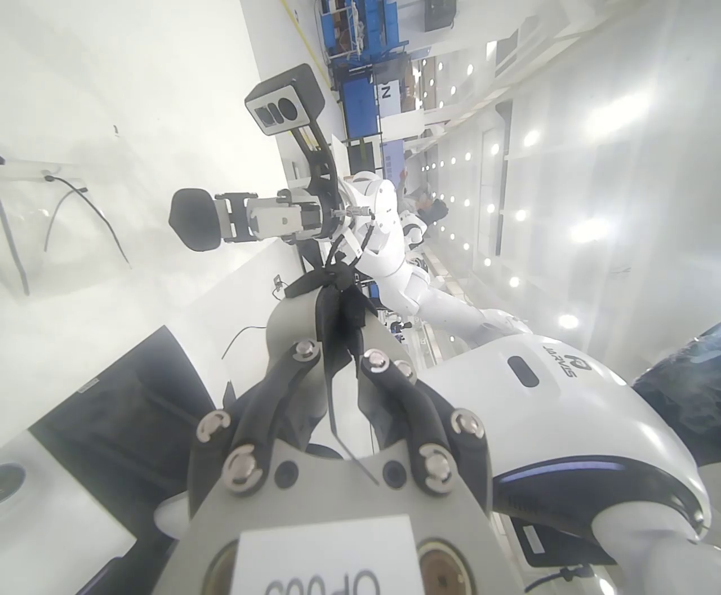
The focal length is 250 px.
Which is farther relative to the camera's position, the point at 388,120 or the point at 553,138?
the point at 388,120

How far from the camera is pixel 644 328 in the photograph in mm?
3468

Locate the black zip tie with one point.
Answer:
[332, 417]

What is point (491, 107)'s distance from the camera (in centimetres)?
554.6

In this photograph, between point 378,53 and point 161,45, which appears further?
point 378,53

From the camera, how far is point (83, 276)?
0.234 m

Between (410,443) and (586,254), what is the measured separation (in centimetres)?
560.9

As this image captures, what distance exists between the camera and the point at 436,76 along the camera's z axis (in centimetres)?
575.6

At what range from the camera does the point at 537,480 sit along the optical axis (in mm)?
343

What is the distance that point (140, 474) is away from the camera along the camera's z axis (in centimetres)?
55.6

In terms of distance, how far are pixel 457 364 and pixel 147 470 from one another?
2.383 ft

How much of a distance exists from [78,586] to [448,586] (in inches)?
30.97

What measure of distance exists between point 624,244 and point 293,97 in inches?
206.72

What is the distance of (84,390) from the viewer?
55.6 centimetres

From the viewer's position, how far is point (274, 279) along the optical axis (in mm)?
2017

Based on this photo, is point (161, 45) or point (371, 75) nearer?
point (161, 45)

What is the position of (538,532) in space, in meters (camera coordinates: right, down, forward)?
(0.337, 0.418, 0.442)

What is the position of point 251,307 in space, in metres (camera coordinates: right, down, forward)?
(-0.635, 0.079, 1.669)
